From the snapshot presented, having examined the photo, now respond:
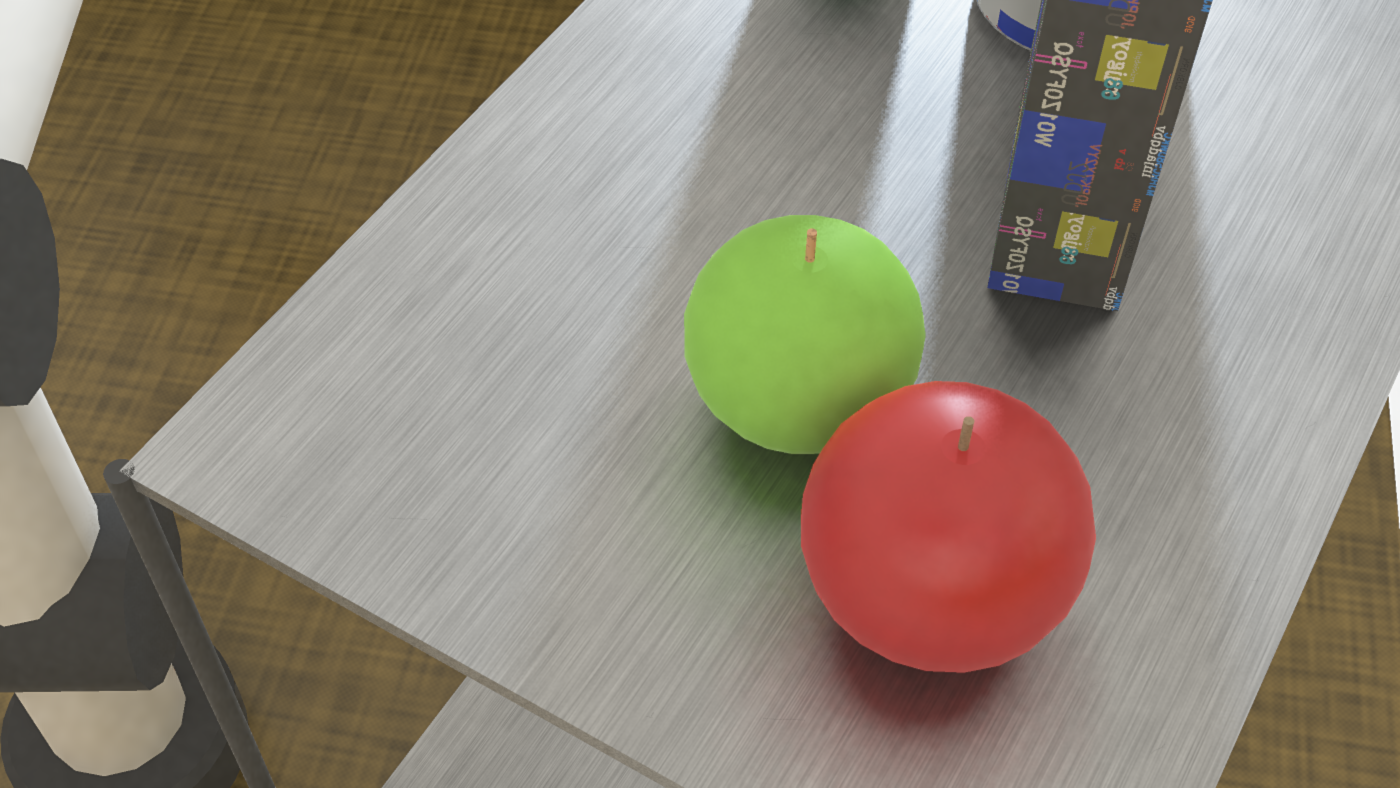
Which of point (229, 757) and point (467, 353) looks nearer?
point (467, 353)

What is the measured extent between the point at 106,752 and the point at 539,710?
0.335 m

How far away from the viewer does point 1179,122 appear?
563 millimetres

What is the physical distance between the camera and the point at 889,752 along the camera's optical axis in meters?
0.423

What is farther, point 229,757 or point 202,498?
point 229,757

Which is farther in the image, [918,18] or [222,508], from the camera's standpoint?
[918,18]

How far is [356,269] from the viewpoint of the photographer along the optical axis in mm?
521

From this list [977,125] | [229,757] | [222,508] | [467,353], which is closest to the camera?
[222,508]

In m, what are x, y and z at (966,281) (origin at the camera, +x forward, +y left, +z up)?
(0.519, -0.081, 0.034)

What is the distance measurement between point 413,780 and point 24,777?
0.159 metres

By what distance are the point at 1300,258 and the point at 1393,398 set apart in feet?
4.461

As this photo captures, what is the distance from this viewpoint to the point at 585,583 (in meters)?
0.452

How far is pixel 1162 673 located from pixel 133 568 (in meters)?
0.373

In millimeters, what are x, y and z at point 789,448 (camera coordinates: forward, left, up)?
(456, -24, -15)

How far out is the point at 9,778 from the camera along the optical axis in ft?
2.327

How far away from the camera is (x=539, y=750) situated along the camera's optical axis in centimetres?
74.6

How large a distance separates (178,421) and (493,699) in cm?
31.0

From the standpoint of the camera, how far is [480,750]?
0.746 m

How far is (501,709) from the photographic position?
0.758 metres

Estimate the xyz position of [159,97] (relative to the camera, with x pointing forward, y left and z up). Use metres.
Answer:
(1.010, 0.320, 0.175)

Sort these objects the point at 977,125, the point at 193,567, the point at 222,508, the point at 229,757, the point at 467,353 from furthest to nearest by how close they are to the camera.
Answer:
the point at 193,567, the point at 229,757, the point at 977,125, the point at 467,353, the point at 222,508

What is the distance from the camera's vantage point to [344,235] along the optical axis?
942mm

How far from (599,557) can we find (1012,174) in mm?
157
